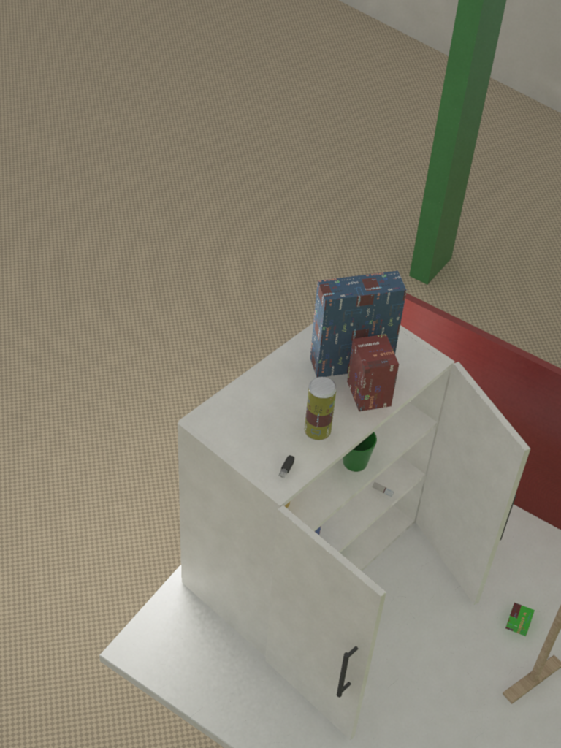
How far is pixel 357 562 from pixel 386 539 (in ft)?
0.327

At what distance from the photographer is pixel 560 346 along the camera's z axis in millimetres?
4196

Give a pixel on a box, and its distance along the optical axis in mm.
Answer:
[519, 619], 2647 mm

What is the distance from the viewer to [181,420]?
2277 mm

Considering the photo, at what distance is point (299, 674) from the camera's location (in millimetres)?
2469

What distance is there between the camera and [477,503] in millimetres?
2519

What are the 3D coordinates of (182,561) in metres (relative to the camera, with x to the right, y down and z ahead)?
(-0.221, 0.425, 2.625)

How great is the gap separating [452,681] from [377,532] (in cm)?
41.1

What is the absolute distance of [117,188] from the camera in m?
4.678

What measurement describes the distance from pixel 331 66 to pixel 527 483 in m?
2.900

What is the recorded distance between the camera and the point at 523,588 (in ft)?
8.967

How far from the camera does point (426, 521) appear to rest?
2.787 m

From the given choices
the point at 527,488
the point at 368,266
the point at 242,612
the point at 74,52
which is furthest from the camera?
the point at 74,52

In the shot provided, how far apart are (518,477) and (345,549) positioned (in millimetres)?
578

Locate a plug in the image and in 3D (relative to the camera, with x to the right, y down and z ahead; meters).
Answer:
(286,466), at (0.012, 0.176, 2.197)

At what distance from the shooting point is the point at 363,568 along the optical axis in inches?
107.86

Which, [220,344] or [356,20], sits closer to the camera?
[220,344]

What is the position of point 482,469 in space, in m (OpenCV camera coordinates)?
(0.428, 0.202, 2.449)

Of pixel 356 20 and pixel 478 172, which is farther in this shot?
pixel 356 20
